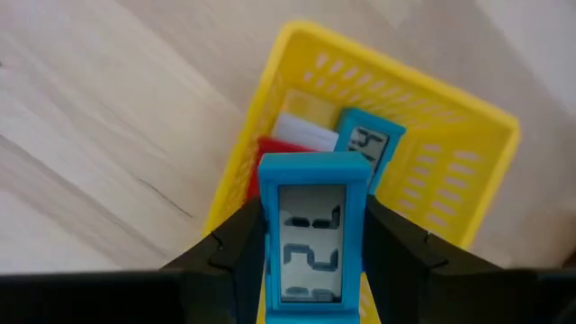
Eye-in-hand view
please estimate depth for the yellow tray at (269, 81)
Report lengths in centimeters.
11.1 centimeters
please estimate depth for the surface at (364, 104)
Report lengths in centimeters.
16.0 centimeters
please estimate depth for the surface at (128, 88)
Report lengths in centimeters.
15.8 centimeters
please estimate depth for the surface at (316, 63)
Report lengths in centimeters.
13.0 centimeters
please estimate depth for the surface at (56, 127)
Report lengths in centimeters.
15.7 centimeters
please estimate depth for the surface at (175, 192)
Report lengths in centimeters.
17.0 centimeters
